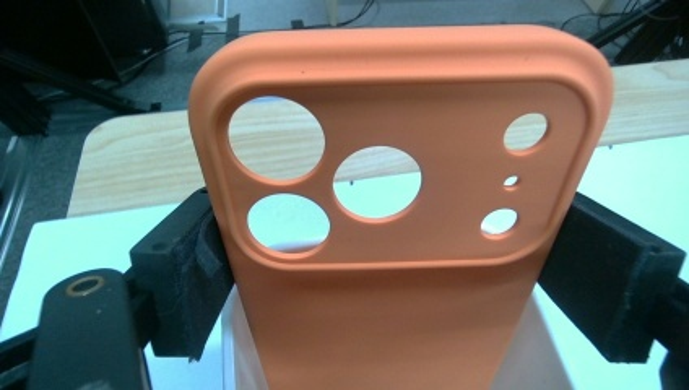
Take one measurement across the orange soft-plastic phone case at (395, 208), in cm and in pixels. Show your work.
True size ≈ 7.5 cm
Edges: (216, 213), (568, 205)
Size in pixels = √((568 - 216)² + (213 - 205)²) = 352 px
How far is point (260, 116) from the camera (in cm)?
29.6
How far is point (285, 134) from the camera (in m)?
0.287
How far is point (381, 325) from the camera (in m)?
0.093
